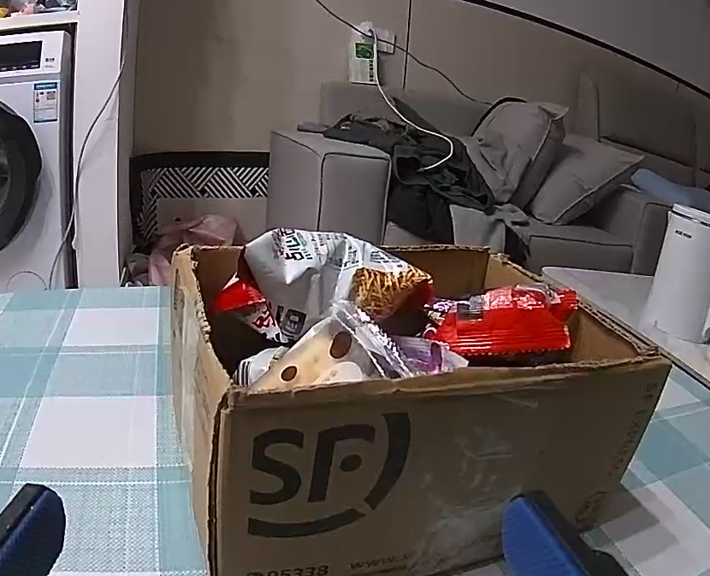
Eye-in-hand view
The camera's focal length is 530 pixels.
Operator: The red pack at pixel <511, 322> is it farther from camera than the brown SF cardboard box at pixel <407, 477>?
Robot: yes
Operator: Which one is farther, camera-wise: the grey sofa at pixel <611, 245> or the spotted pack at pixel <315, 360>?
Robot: the grey sofa
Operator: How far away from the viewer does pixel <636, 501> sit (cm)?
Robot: 27.1 centimetres
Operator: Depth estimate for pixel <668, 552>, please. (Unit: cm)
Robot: 22.9 centimetres
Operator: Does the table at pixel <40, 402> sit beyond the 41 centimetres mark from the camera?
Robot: no
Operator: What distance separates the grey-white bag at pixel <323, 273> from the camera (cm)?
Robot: 24.5 centimetres
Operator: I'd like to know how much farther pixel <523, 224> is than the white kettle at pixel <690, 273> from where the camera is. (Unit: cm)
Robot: 76.6 centimetres
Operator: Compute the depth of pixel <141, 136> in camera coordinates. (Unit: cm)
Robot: 178.8 centimetres
